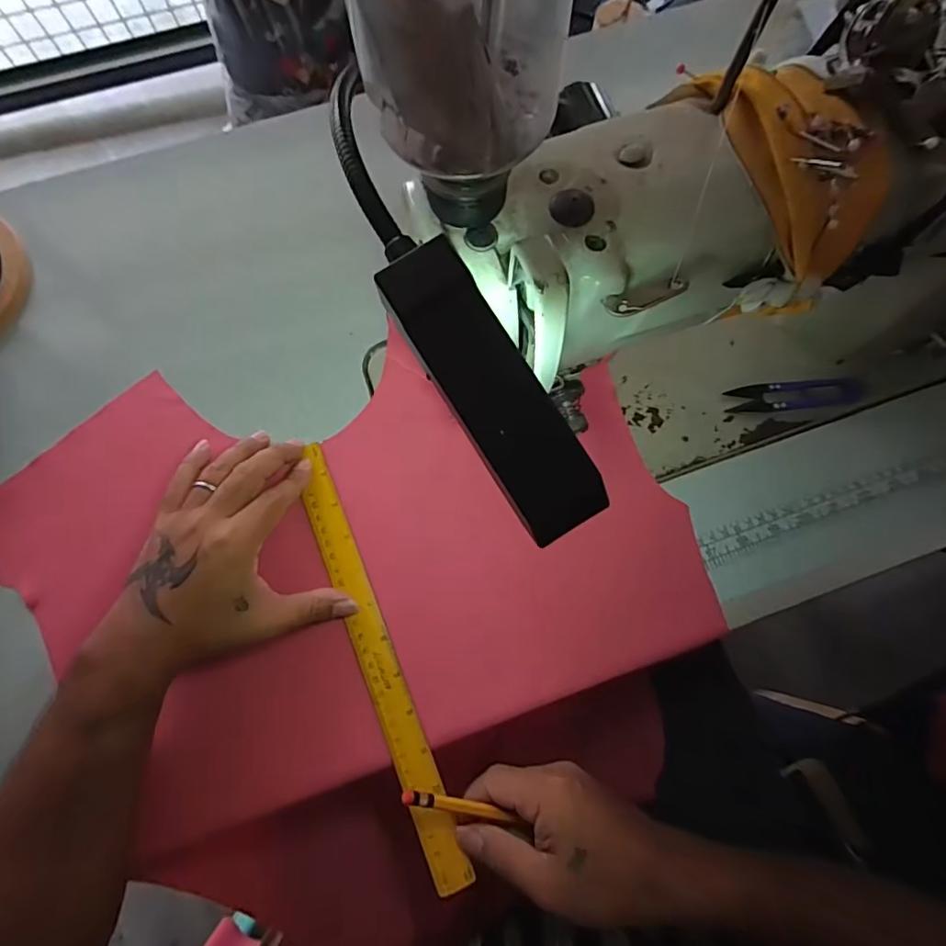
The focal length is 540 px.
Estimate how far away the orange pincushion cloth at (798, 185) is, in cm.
23.2
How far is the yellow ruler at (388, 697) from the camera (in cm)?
36.7
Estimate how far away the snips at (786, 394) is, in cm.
41.4
